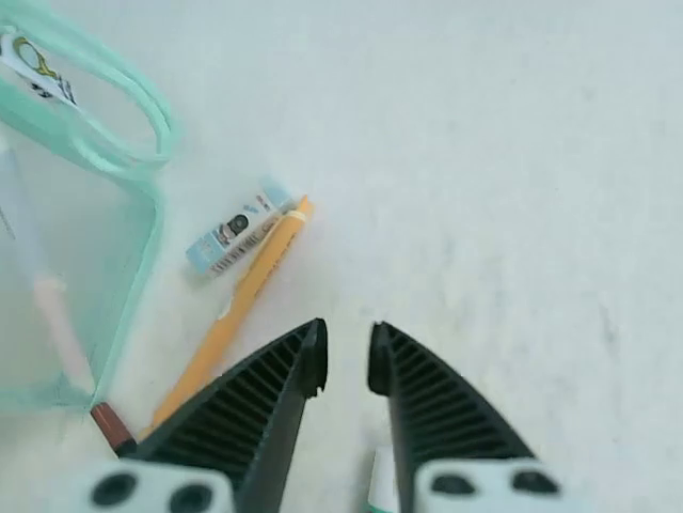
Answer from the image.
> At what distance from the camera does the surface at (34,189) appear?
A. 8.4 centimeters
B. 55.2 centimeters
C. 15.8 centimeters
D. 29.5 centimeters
D
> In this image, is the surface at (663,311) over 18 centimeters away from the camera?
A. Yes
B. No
A
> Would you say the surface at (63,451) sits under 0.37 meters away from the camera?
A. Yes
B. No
A
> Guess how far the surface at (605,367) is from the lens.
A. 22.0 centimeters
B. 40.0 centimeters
A
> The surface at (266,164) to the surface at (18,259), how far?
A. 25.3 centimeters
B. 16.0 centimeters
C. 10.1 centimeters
B
